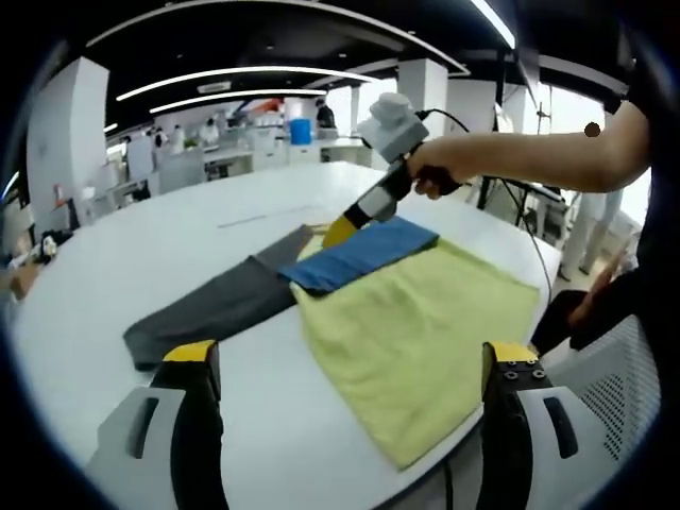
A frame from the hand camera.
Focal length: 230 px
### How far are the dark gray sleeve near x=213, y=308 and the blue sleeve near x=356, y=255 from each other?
approx 24.0 cm

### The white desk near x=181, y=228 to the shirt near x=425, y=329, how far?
My estimate is 58.2 cm.

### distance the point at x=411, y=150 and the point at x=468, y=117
approx 520.1 cm

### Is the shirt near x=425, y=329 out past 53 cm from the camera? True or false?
False

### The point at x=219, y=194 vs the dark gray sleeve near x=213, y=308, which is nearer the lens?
Going with the dark gray sleeve near x=213, y=308.

